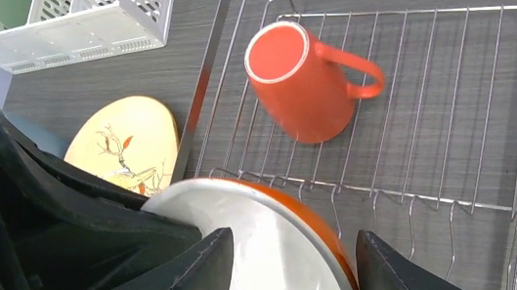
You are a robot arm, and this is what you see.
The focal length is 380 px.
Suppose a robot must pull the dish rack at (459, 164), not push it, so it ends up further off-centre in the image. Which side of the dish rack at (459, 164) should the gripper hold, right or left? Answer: Right
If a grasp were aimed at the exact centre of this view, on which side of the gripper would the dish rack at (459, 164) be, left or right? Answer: Right
